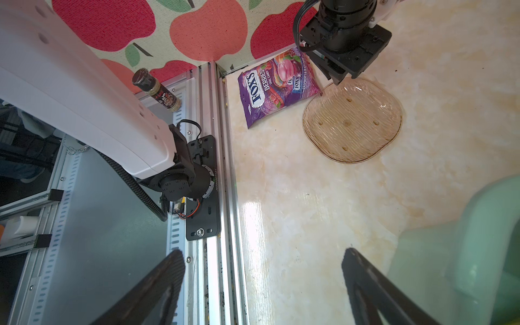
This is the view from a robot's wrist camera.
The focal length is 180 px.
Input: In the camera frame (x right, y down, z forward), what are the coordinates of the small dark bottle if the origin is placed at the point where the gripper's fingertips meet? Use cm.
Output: (-25.4, -20.2, 29.3)
